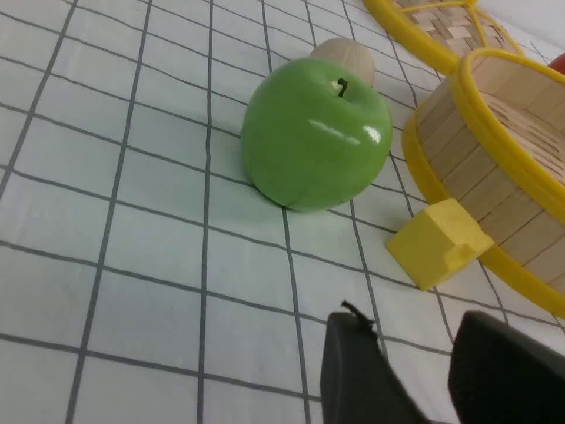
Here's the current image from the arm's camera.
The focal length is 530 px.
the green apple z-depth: 26 centimetres
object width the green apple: 8 centimetres
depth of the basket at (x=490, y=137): 33 centimetres
